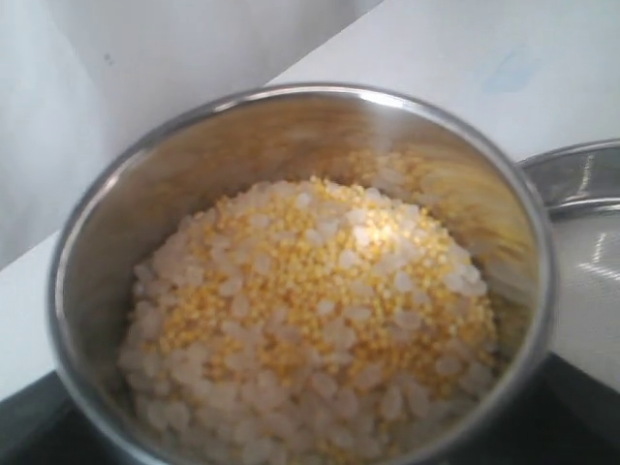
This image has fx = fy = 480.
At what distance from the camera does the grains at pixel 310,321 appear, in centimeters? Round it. It's 9 cm away.
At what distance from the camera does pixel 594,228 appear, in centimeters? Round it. It's 29 cm away.
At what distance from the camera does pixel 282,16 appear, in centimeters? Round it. It's 59 cm away.
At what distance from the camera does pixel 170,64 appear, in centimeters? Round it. It's 53 cm away.
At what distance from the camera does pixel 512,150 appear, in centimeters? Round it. It's 37 cm away.
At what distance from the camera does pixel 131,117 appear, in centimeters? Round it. It's 53 cm away.
